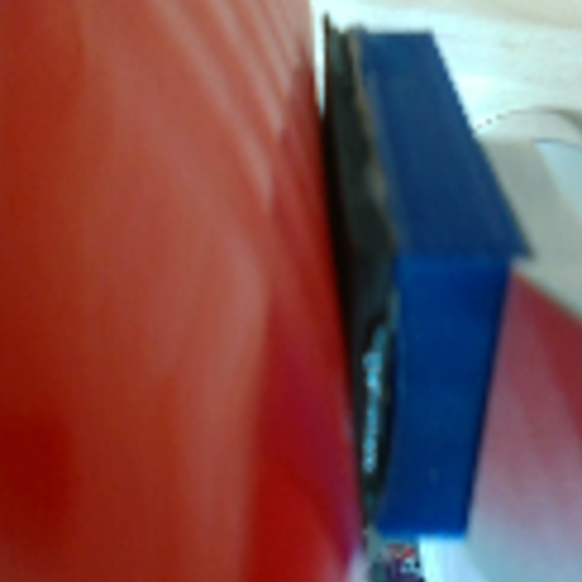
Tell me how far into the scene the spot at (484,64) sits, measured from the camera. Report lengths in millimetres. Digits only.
372

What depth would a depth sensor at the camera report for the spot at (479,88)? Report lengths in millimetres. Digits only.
382

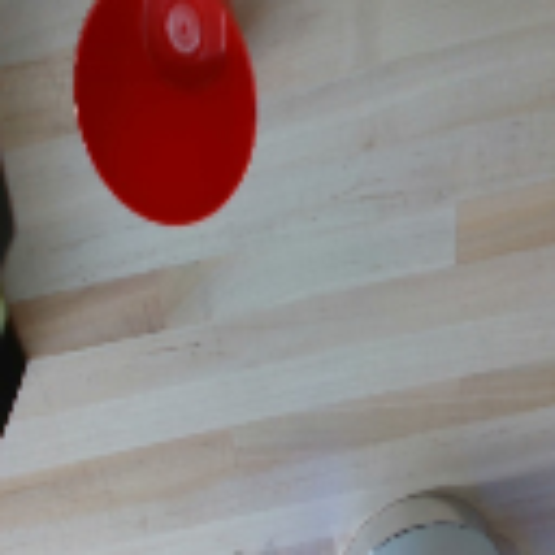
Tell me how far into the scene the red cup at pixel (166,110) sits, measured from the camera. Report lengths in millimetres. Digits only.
271

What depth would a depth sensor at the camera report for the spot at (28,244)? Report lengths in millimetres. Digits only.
322

